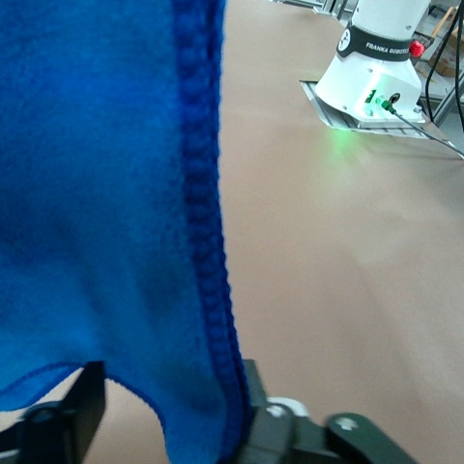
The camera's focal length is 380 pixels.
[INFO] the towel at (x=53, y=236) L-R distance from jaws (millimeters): left 34
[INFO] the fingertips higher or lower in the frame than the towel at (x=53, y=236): lower
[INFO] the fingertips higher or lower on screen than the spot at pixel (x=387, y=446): higher
